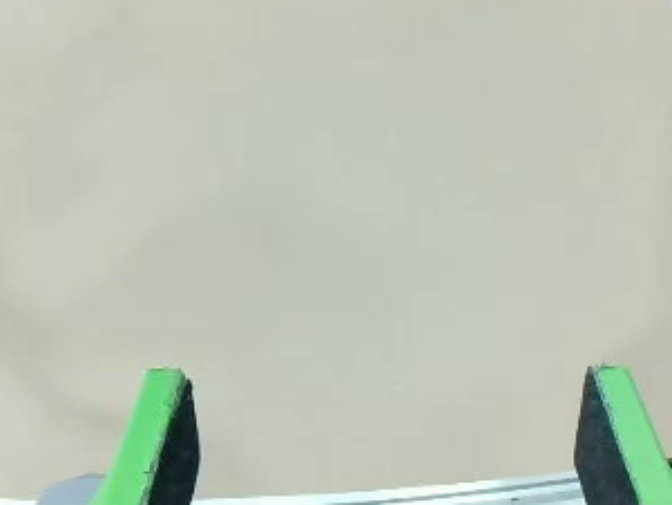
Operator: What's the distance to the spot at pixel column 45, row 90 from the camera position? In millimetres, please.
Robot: Approx. 696 millimetres.
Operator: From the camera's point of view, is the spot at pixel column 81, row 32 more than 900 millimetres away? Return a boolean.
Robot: False
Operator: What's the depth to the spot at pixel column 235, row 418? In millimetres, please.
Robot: Approx. 751 millimetres.
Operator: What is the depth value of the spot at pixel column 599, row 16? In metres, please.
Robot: Approx. 0.584 metres.
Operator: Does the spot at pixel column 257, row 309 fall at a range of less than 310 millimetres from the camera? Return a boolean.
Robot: False
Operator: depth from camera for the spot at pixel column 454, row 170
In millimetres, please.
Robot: Approx. 643 millimetres.
